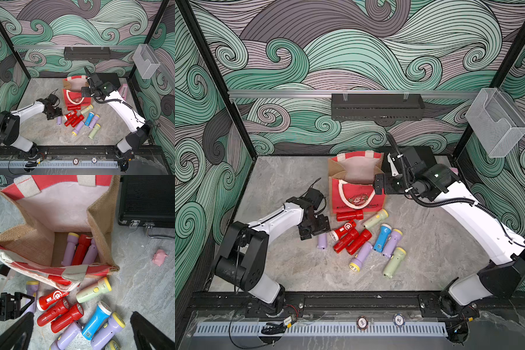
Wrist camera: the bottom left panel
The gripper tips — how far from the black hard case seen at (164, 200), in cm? Approximately 40.8 cm.
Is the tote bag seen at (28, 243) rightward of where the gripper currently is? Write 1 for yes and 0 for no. 0
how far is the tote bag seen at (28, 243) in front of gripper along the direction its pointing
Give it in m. Close to 0.178 m.
